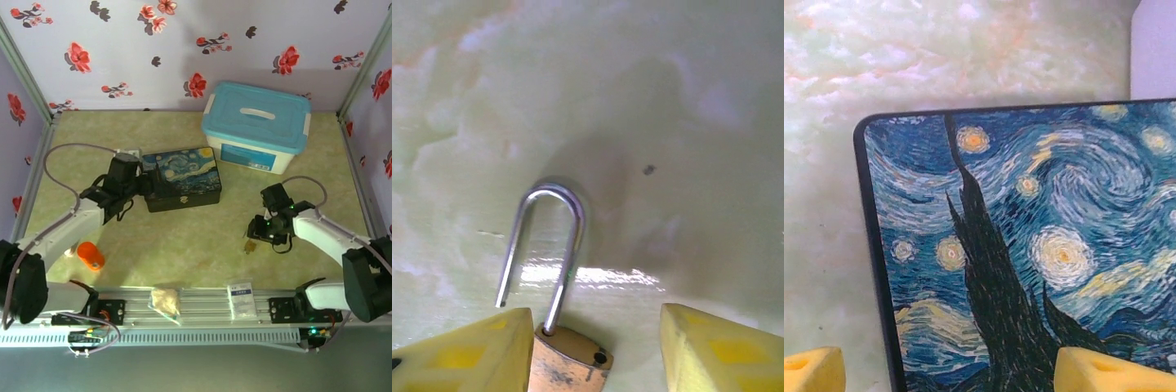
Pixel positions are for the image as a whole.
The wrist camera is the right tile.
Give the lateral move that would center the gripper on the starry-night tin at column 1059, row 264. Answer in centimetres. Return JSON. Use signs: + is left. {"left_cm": -5.0}
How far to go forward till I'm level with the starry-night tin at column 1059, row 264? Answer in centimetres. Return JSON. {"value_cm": 7.4}
